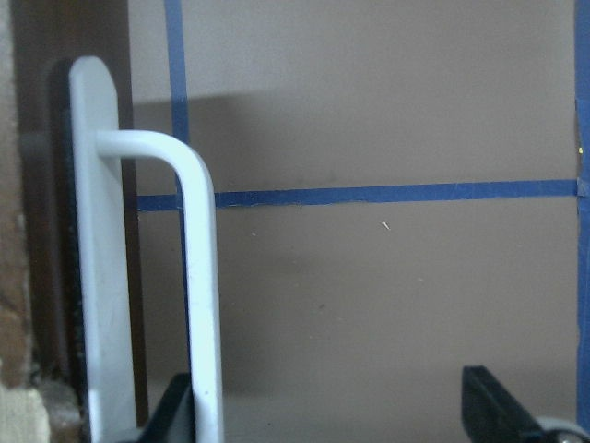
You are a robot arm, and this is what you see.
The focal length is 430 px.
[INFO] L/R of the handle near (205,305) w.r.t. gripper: left
